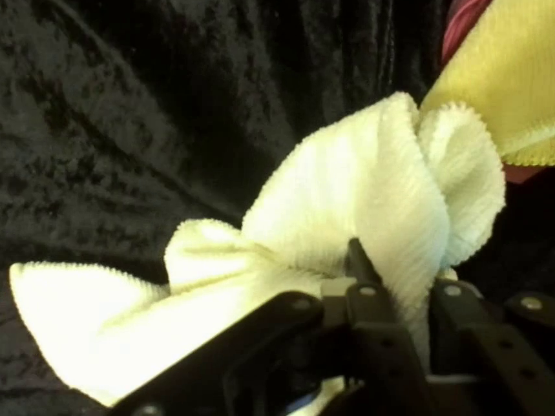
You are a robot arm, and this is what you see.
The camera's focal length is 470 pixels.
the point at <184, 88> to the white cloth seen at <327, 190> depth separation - 5.4 centimeters.
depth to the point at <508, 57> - 14.6 centimeters.
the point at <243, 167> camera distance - 22.6 centimeters.
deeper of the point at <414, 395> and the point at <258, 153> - The point at <258, 153>.
